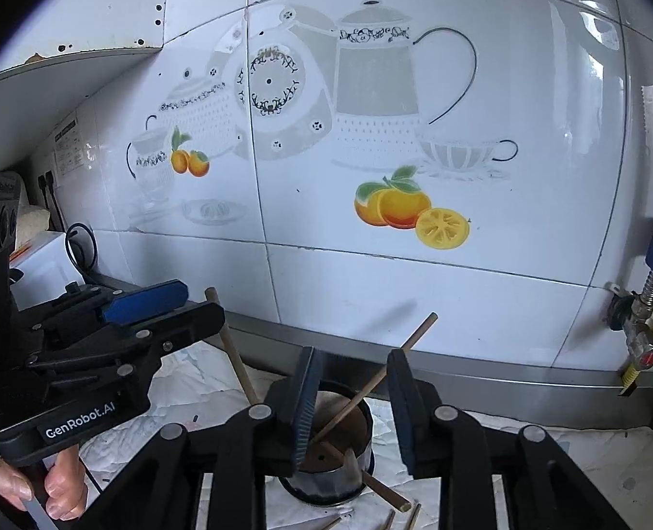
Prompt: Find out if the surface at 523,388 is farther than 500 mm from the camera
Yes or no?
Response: no

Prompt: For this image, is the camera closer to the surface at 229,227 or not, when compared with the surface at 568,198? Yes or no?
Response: no

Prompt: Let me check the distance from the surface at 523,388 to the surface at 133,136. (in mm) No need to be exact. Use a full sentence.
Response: The distance from the surface at 523,388 to the surface at 133,136 is 569 mm.

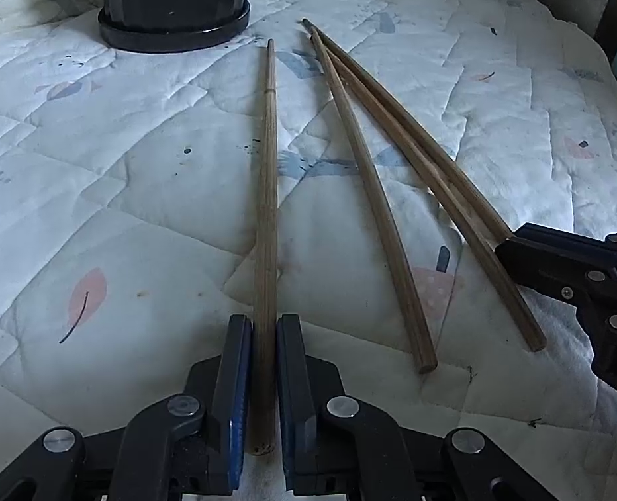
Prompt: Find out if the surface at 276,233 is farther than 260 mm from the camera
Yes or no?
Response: no

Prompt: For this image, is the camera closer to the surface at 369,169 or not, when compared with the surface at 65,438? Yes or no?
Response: no

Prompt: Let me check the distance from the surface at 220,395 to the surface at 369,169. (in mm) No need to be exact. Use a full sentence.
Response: The distance from the surface at 220,395 to the surface at 369,169 is 125 mm.

